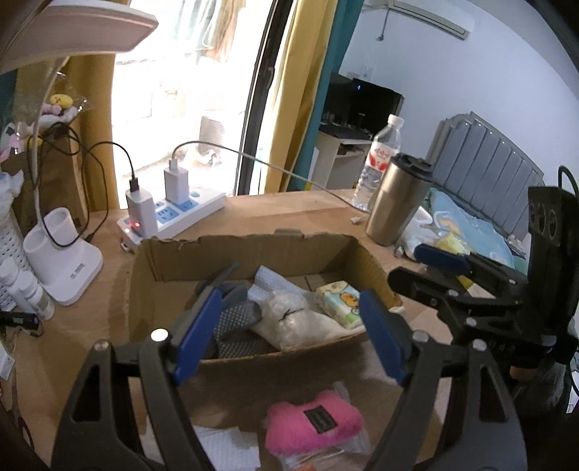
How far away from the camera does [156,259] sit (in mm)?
211

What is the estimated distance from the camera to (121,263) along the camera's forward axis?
0.787ft

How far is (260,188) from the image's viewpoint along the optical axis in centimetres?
106.3

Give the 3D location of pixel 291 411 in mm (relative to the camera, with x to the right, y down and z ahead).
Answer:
(2, 131, 126)

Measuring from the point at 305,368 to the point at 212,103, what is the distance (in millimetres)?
1644

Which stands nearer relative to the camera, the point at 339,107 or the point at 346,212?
the point at 346,212

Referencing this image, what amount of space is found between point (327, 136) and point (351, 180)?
56.0 centimetres

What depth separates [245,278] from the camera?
0.268 metres

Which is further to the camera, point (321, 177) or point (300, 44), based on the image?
point (321, 177)

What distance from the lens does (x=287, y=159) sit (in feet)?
3.323

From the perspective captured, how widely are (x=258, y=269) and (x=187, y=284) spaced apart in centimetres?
8.9

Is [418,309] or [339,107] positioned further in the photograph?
[339,107]

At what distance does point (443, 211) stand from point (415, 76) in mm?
1247

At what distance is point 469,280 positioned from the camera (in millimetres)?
327

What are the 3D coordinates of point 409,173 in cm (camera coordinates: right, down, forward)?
(19.1, -9.5, 30.3)

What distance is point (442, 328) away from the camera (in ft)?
0.866

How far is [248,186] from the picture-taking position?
1.333 m
